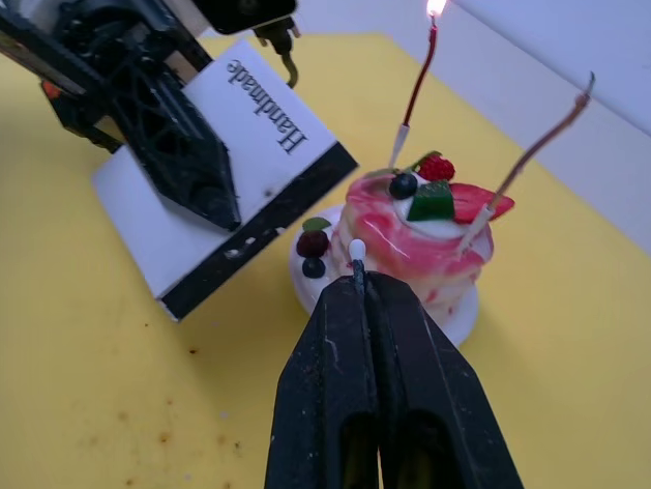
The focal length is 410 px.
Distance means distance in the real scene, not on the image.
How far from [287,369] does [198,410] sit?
149 millimetres

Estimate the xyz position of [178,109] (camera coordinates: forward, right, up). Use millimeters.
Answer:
(145, -53, 48)

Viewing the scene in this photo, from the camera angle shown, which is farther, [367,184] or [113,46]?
[367,184]

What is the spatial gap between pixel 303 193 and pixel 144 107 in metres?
0.065

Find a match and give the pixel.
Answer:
(356,254)

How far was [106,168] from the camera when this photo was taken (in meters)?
0.162

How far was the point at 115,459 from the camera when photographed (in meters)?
0.174

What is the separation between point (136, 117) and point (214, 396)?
0.132m

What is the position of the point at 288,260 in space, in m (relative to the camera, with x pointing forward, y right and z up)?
(0.267, -0.024, -0.010)

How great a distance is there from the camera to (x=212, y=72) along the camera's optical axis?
15.5 centimetres

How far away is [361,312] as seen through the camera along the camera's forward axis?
77 millimetres

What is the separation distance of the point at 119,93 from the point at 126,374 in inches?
5.18

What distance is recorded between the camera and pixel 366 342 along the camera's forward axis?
0.228 ft

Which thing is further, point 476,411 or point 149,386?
point 149,386

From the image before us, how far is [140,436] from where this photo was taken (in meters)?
0.181

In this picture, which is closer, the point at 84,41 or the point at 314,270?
the point at 84,41

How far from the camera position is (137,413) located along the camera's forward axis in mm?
187

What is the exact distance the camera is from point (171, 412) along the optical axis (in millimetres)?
191
